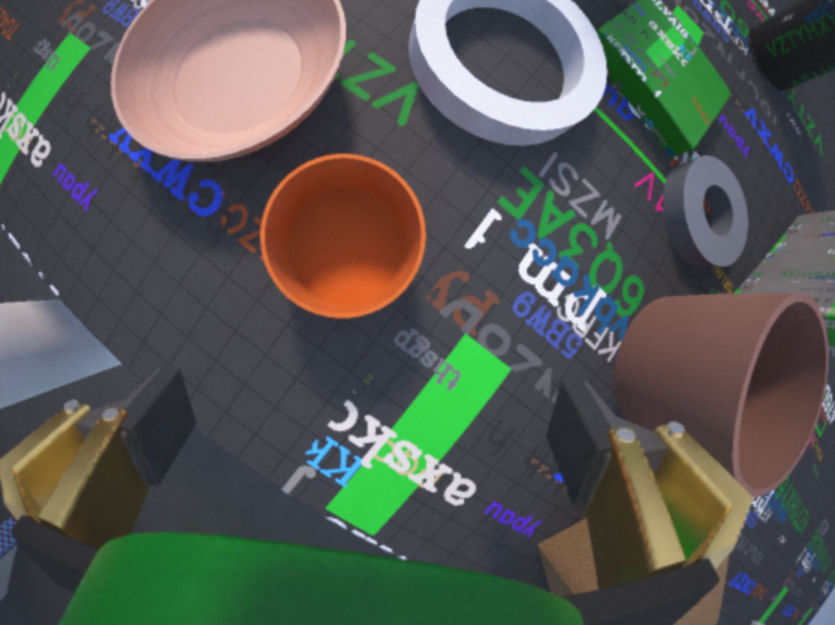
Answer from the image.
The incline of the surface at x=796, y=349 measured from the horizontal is 88°.
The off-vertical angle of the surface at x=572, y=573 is 0°.
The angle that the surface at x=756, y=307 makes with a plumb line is 2°.
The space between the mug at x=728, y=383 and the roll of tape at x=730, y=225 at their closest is 22 millimetres.
